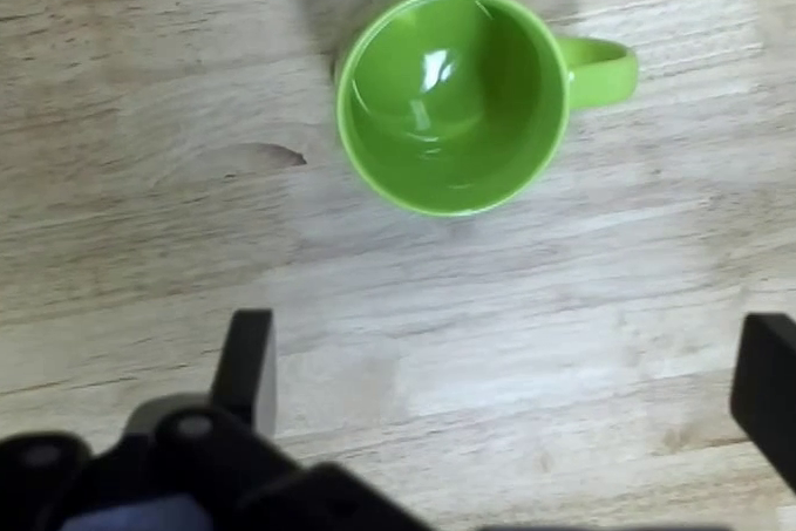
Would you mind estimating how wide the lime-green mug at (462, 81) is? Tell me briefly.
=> My estimate is 8.6 cm.
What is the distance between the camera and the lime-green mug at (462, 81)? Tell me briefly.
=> It's roughly 39.7 cm from the lens.
